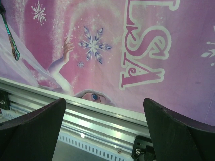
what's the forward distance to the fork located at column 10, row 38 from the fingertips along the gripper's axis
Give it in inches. I'd say 8.0 in.
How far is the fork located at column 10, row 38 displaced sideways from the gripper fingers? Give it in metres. 0.229 m left, more or less.
